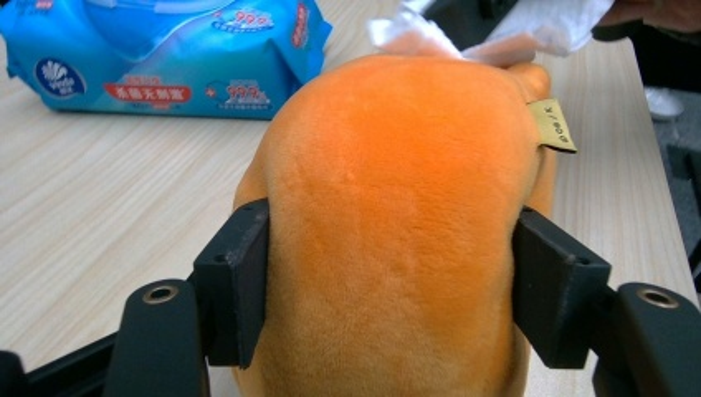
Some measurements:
**Question:** what is distance of the small tan tag at (553, 126) to the camera
[centimeters] A rough figure will do. Digits only.
**Answer:** 9

**Question:** Give the depth of pixel (622, 131) relative to the camera. [centimeters] A rough figure will do. Digits only.
**Answer:** 26

**Question:** depth of pixel (549, 58)
[centimeters] A rough figure will do. Digits only.
**Answer:** 32

**Question:** What's the distance to pixel (126, 273) from the camera position? [centimeters] A rough figure will do. Digits only.
**Answer:** 18

**Question:** For pixel (500, 101) and pixel (227, 83), which is farther from the camera?
**Answer:** pixel (227, 83)

**Question:** Depth reading at pixel (37, 48)? [centimeters] A rough figure will do. Digits only.
**Answer:** 23

**Question:** please estimate depth for pixel (557, 377)
[centimeters] A rough figure will do. Digits only.
**Answer:** 15

**Question:** What's the spatial distance between the small tan tag at (553, 126) and pixel (37, 48)? [centimeters] A rough figure will do. Digits only.
**Answer:** 31

